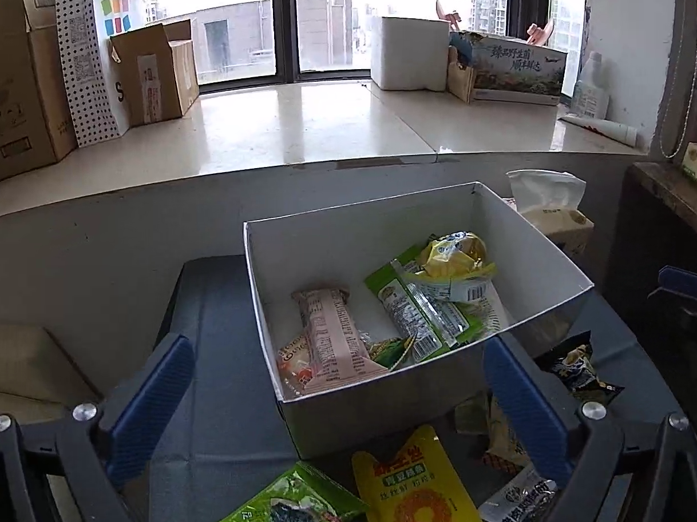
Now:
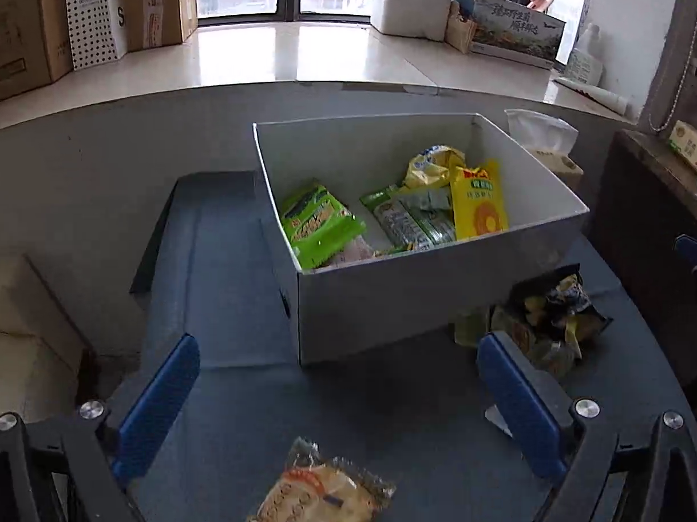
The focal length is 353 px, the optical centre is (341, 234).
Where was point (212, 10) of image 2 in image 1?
[213, 75]
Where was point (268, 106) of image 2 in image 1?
[266, 189]
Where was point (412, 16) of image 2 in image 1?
[410, 70]
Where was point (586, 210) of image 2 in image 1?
[591, 286]
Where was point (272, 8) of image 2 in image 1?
[272, 70]
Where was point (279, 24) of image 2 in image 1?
[281, 86]
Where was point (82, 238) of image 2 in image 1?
[98, 315]
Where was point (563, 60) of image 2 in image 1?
[569, 92]
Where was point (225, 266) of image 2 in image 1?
[230, 359]
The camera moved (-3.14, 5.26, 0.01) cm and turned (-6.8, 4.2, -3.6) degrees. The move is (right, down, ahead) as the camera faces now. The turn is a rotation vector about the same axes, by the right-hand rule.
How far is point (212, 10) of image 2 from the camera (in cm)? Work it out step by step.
Same point in image 1: (213, 75)
Lens distortion: too large to triangulate
Estimated depth ≈ 77.1 cm
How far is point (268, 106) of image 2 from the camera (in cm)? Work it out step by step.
Same point in image 1: (266, 189)
Lens distortion: too large to triangulate
Estimated depth ≈ 43.4 cm
